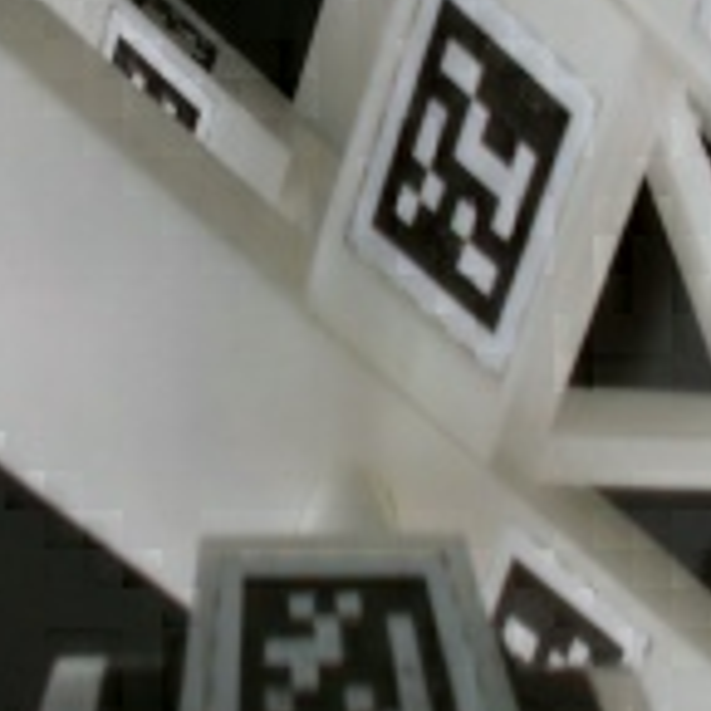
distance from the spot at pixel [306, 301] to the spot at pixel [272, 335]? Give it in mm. About 5 millimetres, straight-line.
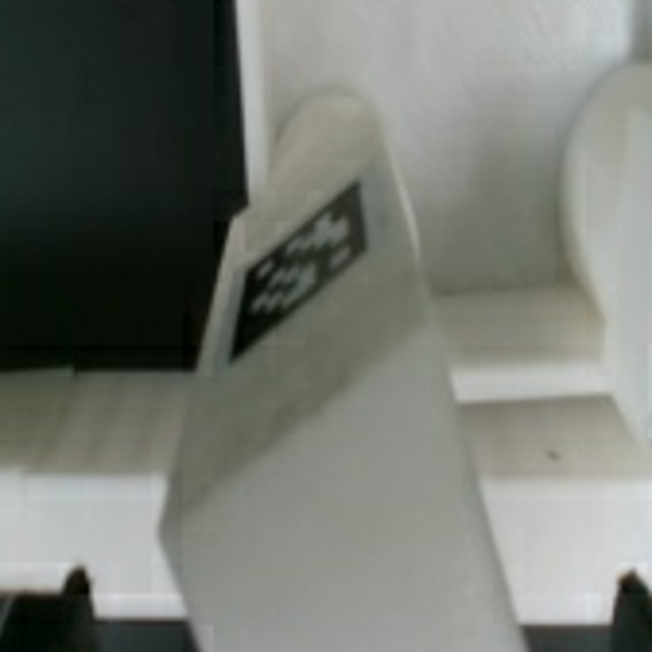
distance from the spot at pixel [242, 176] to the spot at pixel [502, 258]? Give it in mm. About 63 millimetres, straight-line.
